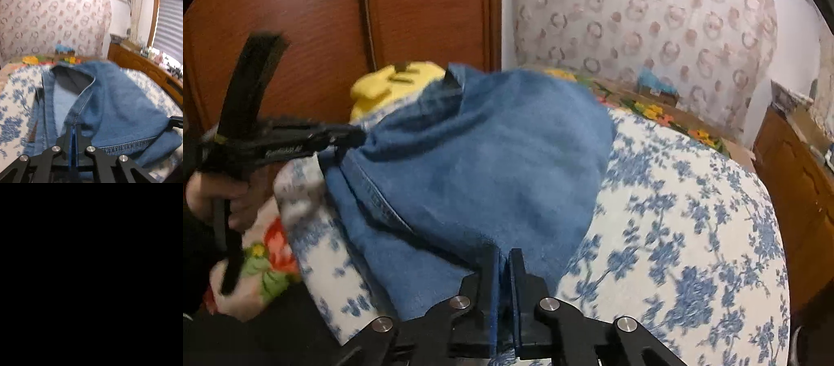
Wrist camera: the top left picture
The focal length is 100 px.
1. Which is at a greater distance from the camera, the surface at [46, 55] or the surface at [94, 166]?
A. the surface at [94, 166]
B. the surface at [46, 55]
B
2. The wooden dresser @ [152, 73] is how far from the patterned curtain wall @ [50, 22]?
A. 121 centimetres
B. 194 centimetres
B
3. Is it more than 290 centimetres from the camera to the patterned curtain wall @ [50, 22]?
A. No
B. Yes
A
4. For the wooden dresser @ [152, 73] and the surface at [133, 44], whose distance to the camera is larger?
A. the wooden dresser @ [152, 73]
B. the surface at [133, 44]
B
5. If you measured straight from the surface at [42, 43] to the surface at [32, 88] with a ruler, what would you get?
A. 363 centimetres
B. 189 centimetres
B
